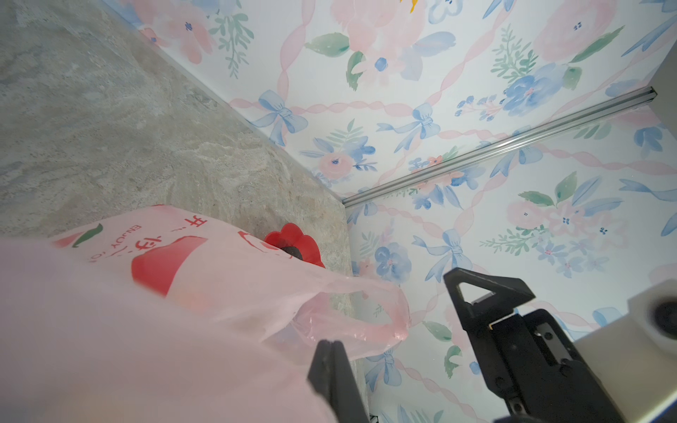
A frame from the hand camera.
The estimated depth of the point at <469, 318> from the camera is 0.221 m.
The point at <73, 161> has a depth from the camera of 0.281 m.
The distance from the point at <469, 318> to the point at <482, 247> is 0.650 m.
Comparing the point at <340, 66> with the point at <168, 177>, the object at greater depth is the point at <340, 66>.
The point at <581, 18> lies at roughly 0.491 m from the camera.
